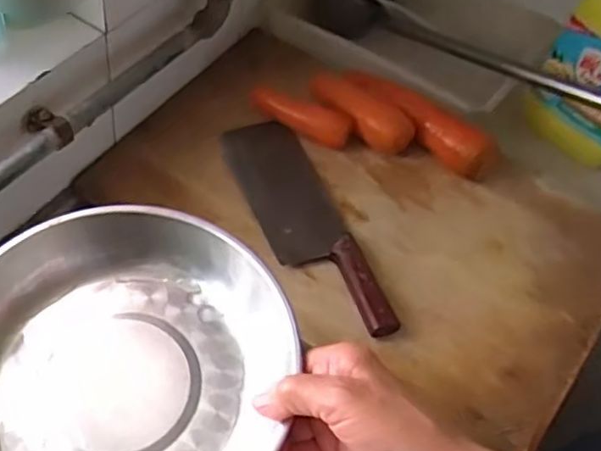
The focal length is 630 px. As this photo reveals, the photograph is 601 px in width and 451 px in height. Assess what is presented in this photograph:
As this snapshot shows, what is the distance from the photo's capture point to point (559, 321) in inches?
27.67

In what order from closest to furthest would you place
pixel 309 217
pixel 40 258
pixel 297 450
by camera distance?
pixel 297 450 < pixel 40 258 < pixel 309 217

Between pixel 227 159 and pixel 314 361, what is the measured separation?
42.0cm

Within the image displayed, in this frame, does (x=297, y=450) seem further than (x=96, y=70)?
No

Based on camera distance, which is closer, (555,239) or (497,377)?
(497,377)

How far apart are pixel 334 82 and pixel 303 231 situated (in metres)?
0.231

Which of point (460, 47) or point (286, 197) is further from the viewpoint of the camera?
point (460, 47)

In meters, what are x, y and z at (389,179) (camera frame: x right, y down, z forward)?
(0.099, -0.050, 0.816)

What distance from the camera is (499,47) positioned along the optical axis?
90.9cm

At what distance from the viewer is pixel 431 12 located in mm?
948

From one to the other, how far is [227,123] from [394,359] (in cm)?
34.5

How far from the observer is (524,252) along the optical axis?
2.550 ft

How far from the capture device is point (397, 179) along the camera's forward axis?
0.814 m

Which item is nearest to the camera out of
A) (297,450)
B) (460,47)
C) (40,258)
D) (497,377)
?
(297,450)

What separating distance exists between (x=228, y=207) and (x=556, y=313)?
0.358 metres

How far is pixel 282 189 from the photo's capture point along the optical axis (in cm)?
75.0

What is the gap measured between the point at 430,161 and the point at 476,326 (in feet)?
0.710

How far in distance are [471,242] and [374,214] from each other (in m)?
0.110

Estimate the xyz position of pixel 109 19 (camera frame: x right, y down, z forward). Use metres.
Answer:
(-0.200, -0.209, 0.662)

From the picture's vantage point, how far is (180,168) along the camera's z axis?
0.753 meters

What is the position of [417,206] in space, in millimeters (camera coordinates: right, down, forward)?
(128, -17, 790)

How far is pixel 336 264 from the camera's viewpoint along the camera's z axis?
0.709 metres

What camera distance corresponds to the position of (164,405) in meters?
0.466
